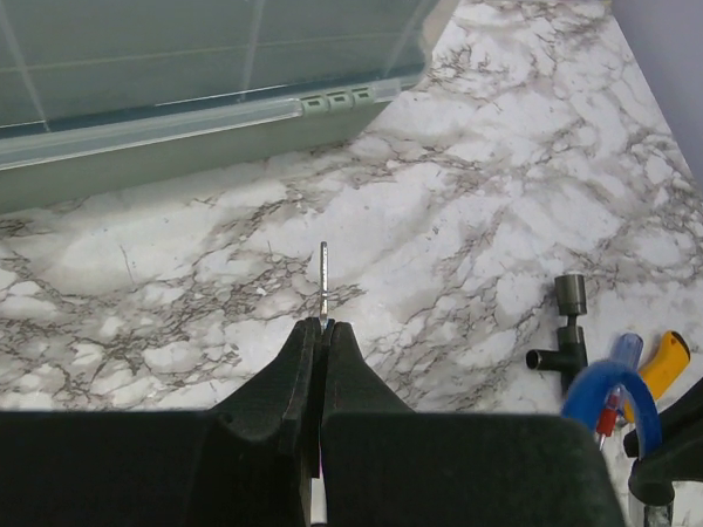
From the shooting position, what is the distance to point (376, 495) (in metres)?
0.030

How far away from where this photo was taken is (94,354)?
1.036ft

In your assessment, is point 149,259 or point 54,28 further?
point 149,259

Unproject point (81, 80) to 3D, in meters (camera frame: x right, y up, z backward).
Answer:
(-0.133, 0.090, -0.224)

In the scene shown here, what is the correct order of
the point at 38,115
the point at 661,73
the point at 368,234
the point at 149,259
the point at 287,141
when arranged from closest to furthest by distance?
the point at 38,115 → the point at 149,259 → the point at 287,141 → the point at 368,234 → the point at 661,73

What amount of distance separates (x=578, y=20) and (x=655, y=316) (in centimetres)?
43.4

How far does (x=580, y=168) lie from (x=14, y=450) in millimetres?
632

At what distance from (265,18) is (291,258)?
7.70 inches

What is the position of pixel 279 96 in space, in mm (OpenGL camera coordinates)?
(-47, 108, -298)

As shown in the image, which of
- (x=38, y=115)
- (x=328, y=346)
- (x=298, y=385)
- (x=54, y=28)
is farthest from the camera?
(x=38, y=115)

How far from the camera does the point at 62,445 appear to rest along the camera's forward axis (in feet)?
0.105

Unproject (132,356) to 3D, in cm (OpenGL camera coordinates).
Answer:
(-15.7, -6.7, -32.5)

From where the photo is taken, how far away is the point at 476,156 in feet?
1.669

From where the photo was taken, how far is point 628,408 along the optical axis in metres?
0.464

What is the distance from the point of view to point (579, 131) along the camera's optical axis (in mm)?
590

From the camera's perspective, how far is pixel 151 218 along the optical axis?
14.13 inches

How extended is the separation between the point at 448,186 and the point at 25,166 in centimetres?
36.3

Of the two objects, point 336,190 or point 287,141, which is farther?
point 336,190

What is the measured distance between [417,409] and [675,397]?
33.1 centimetres

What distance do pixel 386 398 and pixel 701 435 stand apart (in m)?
0.260

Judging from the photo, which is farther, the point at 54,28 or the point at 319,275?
the point at 319,275

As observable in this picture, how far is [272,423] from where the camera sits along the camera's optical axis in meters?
0.068

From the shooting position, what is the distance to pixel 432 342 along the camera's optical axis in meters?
0.418
